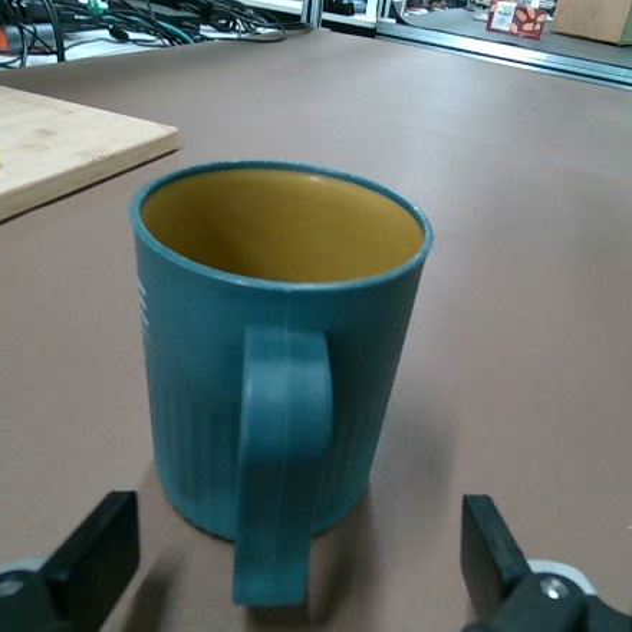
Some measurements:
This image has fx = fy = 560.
Before grasping, in my camera's picture, do I need to go up or down to point straight at the cutting board at (56, 147)?

up

The gripper needs to line up with the teal-blue cup at (280, 269); what side-to-side move does that take, in cm? Number only. Count left as positive.

0.9

Determine how far the end effector tips are from the handle at (286, 408). Use cm. Number only.

6.7

How much do I need to move up or down, in my own frame, to center the gripper on the teal-blue cup at (280, 269), in cm? Number only. Count up as positive.

6.8

